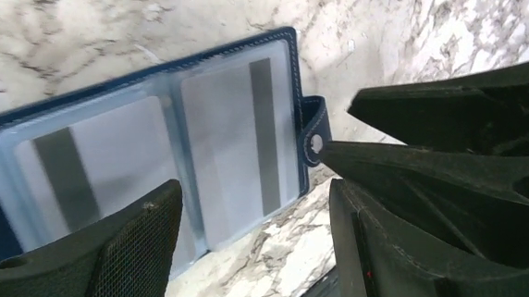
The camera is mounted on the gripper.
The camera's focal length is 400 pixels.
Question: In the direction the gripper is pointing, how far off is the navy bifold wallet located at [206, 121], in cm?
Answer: approx. 3.7 centimetres

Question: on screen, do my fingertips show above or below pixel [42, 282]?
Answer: above

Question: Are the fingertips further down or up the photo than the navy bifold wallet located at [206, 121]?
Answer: down

